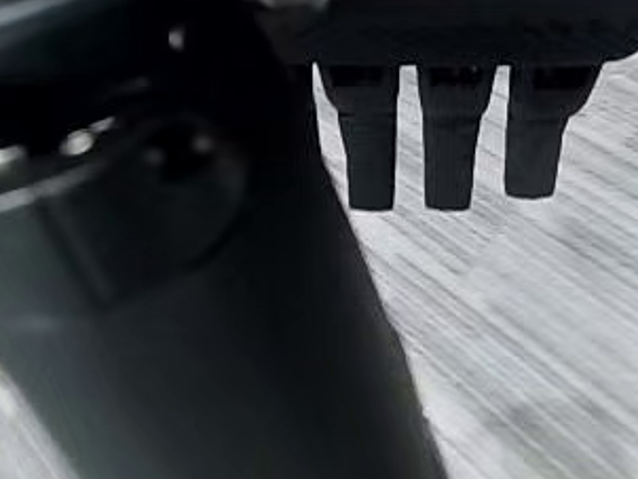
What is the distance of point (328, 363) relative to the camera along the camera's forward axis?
0.209 ft

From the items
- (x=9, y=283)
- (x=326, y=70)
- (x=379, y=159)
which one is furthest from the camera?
(x=379, y=159)

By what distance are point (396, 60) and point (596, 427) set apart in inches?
23.27

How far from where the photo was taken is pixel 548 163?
0.149m

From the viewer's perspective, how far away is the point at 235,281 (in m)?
0.056

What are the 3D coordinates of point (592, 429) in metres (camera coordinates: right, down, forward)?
(0.255, 0.177, 0.580)

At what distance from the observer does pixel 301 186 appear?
6.1 cm

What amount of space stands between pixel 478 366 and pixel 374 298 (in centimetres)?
60.7

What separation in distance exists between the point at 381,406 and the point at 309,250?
20 mm

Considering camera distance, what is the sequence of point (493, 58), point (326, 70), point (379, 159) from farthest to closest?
point (379, 159), point (326, 70), point (493, 58)

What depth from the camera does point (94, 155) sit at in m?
0.050

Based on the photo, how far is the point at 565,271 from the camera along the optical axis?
62.2 centimetres

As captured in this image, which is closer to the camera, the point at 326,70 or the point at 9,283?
the point at 9,283

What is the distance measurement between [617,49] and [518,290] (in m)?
0.597

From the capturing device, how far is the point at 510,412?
24.47 inches

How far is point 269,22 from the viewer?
0.066 m

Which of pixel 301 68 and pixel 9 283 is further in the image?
pixel 301 68

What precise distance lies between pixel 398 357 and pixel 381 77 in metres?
0.058

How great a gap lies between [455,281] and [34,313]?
654 mm

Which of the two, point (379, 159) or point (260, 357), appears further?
point (379, 159)

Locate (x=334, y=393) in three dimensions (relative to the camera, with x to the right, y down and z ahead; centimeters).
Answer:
(0.2, 1.5, 6.5)

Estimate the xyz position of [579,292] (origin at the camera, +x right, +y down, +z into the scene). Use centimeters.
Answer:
(25.9, 5.3, 61.1)

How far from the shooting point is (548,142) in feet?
0.459
